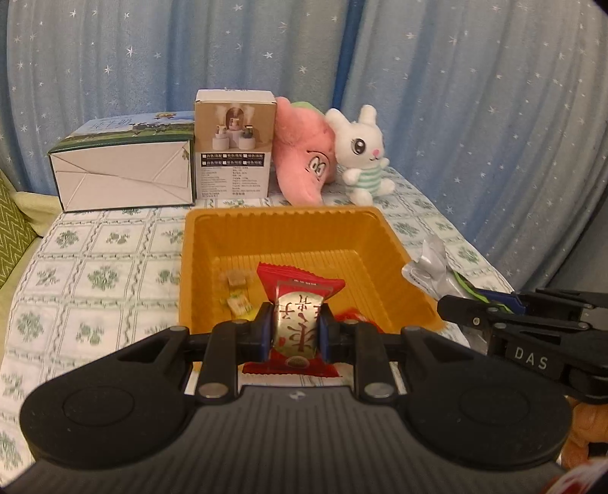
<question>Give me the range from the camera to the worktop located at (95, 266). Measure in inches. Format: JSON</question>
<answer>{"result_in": 13}</answer>
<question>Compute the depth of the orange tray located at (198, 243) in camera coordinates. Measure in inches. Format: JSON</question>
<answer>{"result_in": 13}</answer>
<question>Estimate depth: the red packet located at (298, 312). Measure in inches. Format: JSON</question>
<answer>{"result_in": 5}</answer>
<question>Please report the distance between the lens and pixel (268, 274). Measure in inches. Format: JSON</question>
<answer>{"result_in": 6}</answer>
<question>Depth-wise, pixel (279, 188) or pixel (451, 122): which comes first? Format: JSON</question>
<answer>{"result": "pixel (279, 188)"}</answer>
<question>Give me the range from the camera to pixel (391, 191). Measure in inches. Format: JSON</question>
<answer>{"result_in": 22}</answer>
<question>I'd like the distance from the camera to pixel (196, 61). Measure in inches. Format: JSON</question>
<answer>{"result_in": 24}</answer>
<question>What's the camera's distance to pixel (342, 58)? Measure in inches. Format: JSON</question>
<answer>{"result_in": 22}</answer>
